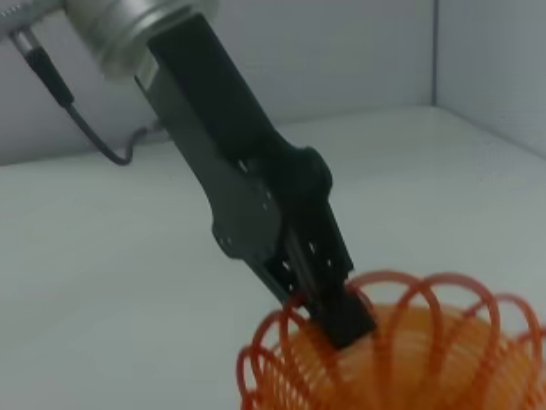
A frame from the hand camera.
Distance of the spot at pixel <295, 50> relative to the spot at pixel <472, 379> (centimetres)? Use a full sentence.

Measured in 3D, the distance from the spot at pixel <472, 379> to the spot at pixel <295, 50> is 49.9 cm.

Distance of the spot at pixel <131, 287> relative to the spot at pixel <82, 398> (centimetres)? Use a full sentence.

Measured in 3D, the distance from the spot at pixel <82, 398> to the spot at pixel <131, 287> is 12.0 cm.

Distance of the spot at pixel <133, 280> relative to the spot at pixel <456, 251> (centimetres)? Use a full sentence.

Measured in 3D, the distance from the spot at pixel <456, 251> to the spot at pixel <133, 280> is 18.9 cm.

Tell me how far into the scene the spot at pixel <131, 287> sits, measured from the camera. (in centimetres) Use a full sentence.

The distance between the lens and the spot at pixel <131, 287> is 60.3 cm.

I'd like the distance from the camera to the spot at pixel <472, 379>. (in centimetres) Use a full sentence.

In this image, the depth of the spot at pixel <472, 379> is roughly 41.3 cm.

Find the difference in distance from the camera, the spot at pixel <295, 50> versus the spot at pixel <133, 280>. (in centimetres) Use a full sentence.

Compared with the spot at pixel <133, 280>, the spot at pixel <295, 50> is farther from the lens by 25.6 cm.

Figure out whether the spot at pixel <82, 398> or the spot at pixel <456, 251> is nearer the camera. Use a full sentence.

Checking the spot at pixel <456, 251> against the spot at pixel <82, 398>, the one with less depth is the spot at pixel <82, 398>.

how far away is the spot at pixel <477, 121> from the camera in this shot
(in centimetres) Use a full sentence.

From the viewpoint of this photo, the spot at pixel <477, 121> is 85.3 cm away.

